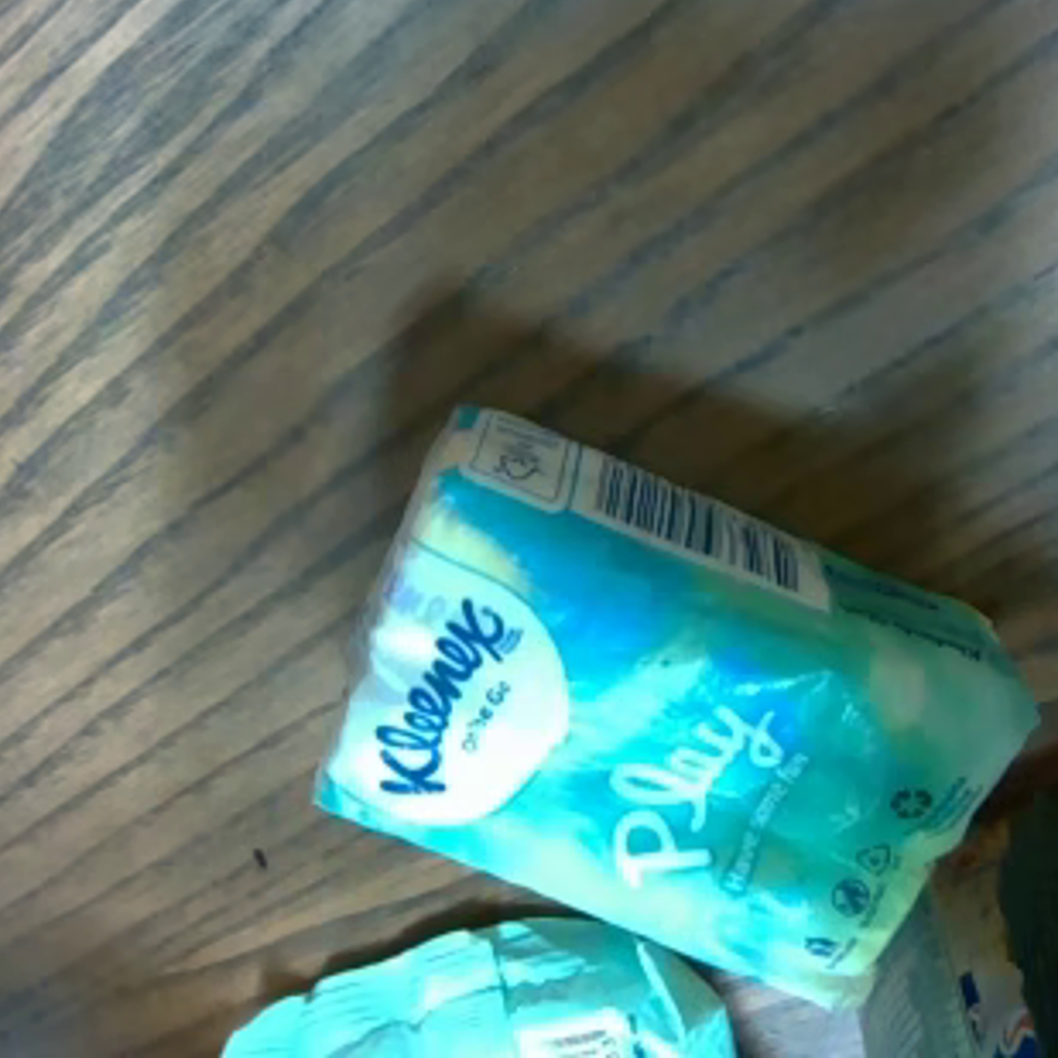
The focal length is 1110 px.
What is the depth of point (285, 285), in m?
0.144
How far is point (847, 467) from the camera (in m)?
0.141
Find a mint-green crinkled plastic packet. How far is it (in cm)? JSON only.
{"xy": [679, 720], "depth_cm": 12.7}
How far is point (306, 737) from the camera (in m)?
0.172
